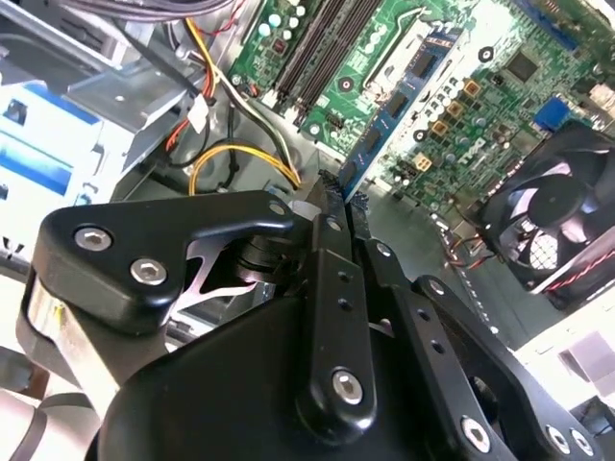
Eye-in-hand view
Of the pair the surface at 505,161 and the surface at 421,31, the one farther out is the surface at 505,161.
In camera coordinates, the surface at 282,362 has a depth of 7.0 cm.
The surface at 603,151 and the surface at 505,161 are 9.5 cm apart.
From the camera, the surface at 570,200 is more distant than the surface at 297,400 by 16.4 cm.
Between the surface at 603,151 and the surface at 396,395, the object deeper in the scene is the surface at 603,151.
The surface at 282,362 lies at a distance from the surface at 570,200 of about 23.0 cm.
